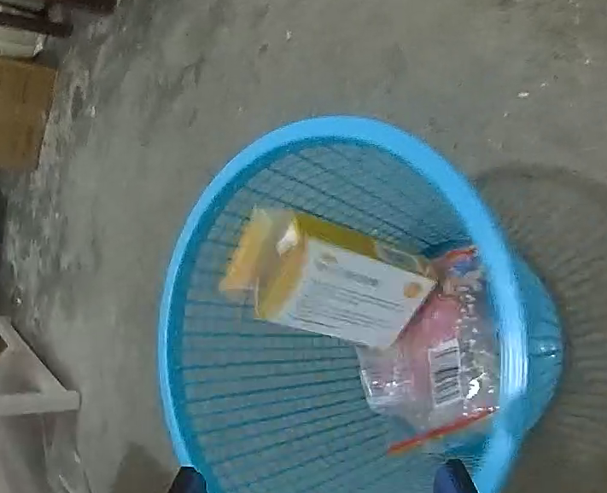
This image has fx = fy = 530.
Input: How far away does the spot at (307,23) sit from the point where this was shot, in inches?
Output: 23.2
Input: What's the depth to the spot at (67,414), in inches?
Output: 38.1
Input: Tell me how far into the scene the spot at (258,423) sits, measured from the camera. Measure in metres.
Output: 0.350
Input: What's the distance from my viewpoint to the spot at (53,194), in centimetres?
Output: 112.3
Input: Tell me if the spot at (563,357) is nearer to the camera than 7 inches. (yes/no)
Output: no
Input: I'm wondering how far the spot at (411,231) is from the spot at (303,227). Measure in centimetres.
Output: 9.7
